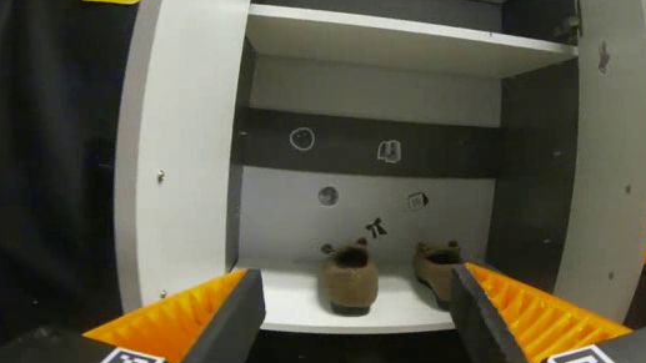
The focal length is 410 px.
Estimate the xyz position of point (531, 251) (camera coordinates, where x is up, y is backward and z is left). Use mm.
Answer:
(-148, -583, -330)

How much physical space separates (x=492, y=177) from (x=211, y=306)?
28.74 inches

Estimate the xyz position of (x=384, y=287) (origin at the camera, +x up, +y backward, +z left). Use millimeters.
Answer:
(-201, -630, -94)

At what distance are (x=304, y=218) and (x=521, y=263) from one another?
391mm

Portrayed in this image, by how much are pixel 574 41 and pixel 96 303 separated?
113.4cm

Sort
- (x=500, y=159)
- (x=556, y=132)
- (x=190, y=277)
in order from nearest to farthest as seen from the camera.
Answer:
(x=190, y=277) → (x=556, y=132) → (x=500, y=159)

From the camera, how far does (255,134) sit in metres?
0.698

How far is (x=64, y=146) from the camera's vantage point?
29.48 inches

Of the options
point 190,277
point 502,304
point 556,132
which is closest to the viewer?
point 502,304

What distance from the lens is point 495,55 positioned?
0.520 metres

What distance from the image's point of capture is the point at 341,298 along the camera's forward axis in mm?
552

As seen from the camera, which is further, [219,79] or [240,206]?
[240,206]

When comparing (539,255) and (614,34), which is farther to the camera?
(539,255)

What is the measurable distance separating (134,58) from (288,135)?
51.1 centimetres

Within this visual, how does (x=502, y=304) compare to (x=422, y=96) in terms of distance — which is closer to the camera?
(x=502, y=304)

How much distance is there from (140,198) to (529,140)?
60.0 cm

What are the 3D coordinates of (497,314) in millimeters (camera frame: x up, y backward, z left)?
(-51, -112, -52)

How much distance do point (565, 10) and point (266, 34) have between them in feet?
1.506

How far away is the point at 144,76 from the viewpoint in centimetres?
20.2

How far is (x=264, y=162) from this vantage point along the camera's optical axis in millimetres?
707

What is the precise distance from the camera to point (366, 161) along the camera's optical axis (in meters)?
0.724

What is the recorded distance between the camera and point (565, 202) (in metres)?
0.496

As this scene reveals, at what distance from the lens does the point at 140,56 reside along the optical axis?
0.197 meters
